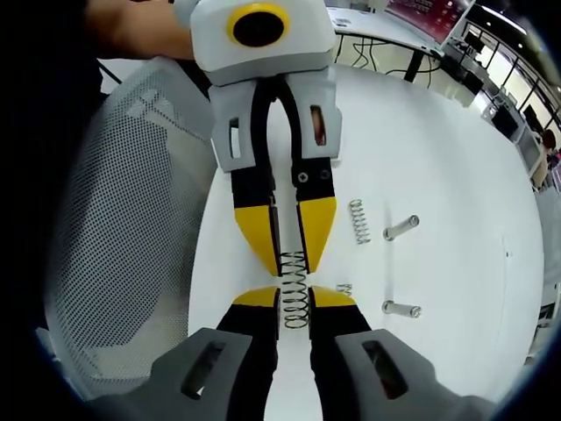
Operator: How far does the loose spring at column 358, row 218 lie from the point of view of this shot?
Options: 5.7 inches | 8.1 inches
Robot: 8.1 inches
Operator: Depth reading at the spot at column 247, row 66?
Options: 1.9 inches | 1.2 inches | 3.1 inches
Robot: 3.1 inches
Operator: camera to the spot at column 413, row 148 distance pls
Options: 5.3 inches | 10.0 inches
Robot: 10.0 inches
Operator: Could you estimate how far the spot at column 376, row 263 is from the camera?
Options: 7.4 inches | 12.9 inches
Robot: 7.4 inches
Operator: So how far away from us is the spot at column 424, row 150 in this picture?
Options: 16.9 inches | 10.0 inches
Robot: 10.0 inches
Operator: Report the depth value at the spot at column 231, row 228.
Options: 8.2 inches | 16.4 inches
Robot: 8.2 inches
